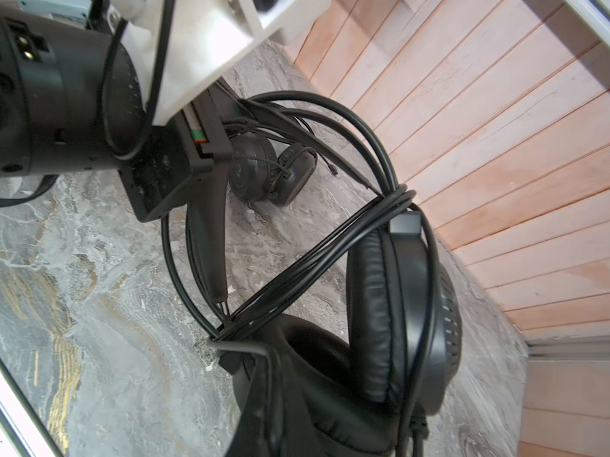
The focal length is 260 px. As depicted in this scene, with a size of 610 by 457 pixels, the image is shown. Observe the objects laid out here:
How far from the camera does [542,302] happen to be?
0.665 m

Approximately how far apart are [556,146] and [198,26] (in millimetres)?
654

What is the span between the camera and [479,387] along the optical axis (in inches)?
21.39

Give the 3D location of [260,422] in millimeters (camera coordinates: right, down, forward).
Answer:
(-11, 45, 63)

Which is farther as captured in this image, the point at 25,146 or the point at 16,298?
the point at 16,298

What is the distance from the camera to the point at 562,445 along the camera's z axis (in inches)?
21.82

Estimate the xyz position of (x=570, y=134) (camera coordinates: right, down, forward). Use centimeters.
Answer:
(45.3, -15.3, 50.7)

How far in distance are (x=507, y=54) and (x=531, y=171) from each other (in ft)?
0.689

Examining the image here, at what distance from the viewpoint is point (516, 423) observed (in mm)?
556

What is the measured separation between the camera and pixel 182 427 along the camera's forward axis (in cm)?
27.6

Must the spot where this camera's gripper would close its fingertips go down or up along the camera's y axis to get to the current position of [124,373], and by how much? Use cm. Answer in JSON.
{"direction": "down", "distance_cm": 10.4}

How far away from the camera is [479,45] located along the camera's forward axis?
1.666 feet

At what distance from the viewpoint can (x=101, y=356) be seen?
259mm

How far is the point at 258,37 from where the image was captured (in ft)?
0.318

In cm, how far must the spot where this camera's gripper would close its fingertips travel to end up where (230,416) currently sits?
27.9

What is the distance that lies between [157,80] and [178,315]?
0.292 meters

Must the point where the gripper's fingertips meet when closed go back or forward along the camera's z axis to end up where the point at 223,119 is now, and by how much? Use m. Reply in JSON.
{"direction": "forward", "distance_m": 0.047}

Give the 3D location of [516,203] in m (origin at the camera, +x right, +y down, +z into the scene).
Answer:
(0.433, -0.050, 0.597)

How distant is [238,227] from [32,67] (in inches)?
13.27

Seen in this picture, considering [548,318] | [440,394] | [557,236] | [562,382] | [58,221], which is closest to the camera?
[440,394]

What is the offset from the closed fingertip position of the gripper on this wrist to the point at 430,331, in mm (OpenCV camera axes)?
(84, 6, 63)

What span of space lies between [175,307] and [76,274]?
11.9cm

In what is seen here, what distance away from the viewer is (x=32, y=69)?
0.236ft

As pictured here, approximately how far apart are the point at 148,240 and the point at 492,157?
0.665 m

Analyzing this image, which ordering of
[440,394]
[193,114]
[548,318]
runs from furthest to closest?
[548,318] > [440,394] > [193,114]

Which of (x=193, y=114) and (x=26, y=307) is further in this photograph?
(x=26, y=307)
